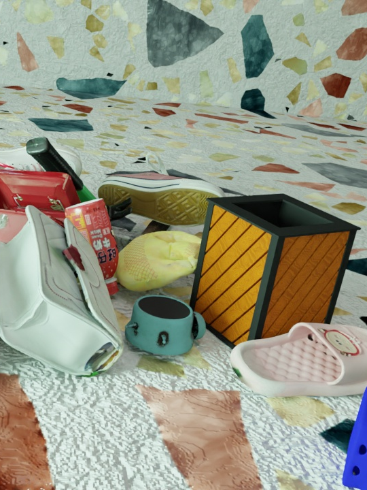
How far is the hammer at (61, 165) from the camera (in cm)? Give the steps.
Edges: (26, 142), (126, 216)
Real size across the view ≈ 20.2 cm
Size in the image = sqrt((126 - 26)^2 + (216 - 142)^2) = 124 px
Focal length ≈ 620 px
Depth = focal length * real size / size in the image = 620 * 20.2 / 124 = 101.0 cm
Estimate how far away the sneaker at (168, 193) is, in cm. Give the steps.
Edges: (108, 175), (203, 222)
Real size across the view ≈ 19.5 cm
Size in the image = sqrt((203 - 108)^2 + (222 - 175)^2) = 106 px
Depth = focal length * real size / size in the image = 620 * 19.5 / 106 = 114.1 cm
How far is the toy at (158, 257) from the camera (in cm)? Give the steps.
Edges: (116, 269), (199, 249)
Real size across the view ≈ 12.9 cm
Size in the image = sqrt((199 - 116)^2 + (269 - 249)^2) = 85 px
Depth = focal length * real size / size in the image = 620 * 12.9 / 85 = 94.1 cm
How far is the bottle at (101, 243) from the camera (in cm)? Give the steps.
Edges: (81, 202), (113, 294)
Real size across the view ≈ 14.1 cm
Size in the image = sqrt((113 - 81)^2 + (294 - 202)^2) = 97 px
Depth = focal length * real size / size in the image = 620 * 14.1 / 97 = 90.1 cm
